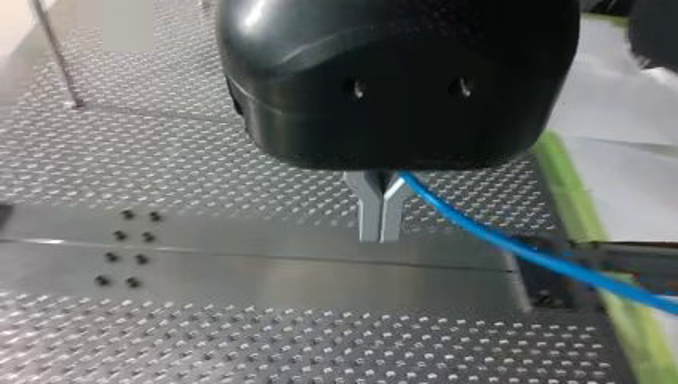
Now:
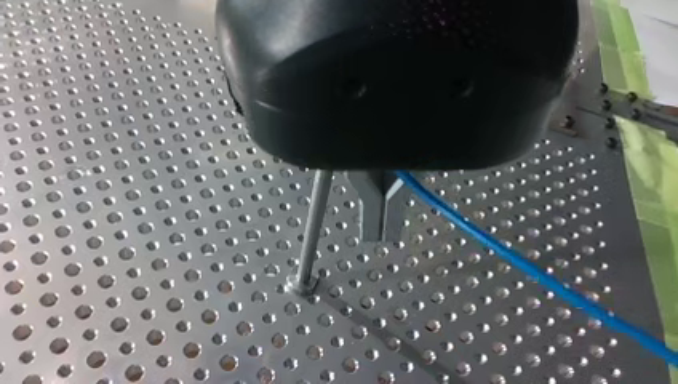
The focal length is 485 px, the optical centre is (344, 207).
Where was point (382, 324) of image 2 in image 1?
out of view
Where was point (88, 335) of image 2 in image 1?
out of view
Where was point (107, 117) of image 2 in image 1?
out of view
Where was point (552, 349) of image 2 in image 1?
out of view
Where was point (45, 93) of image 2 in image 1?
out of view
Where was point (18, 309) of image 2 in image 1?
out of view
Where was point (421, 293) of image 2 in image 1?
out of view
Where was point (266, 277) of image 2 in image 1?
out of view
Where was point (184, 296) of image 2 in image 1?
out of view
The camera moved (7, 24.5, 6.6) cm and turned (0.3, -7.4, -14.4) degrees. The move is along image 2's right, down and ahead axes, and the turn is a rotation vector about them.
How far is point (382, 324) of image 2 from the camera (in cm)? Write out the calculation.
Match in image 1: out of view, so can't triangulate
Depth by eye ≈ 28.1 cm
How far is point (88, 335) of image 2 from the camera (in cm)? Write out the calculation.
Match in image 1: out of view, so can't triangulate
Depth by eye ≈ 25.2 cm
